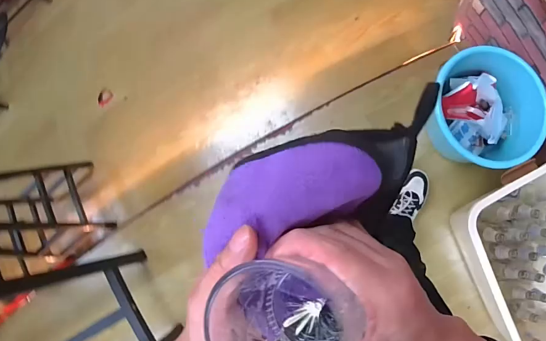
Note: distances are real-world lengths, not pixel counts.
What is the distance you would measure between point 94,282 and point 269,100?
3.119 ft

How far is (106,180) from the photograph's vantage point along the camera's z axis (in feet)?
5.611

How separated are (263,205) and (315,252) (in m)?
0.038

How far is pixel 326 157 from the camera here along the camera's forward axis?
0.204 metres

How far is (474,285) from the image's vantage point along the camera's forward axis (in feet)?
3.787

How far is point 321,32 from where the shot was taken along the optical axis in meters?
1.507

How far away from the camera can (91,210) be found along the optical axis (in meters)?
1.687

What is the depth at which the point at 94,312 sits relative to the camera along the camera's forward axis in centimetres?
115.4

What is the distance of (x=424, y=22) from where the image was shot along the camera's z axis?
141.0 cm

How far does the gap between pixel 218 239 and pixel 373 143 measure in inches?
4.15

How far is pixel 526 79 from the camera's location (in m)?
0.907

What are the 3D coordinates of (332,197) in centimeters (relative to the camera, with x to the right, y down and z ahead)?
(3.3, 1.5, 20.9)

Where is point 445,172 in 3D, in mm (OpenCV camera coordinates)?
(571, 2, 1168)

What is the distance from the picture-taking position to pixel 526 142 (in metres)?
0.958

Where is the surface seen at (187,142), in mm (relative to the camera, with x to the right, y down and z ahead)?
(-378, -124, 1624)
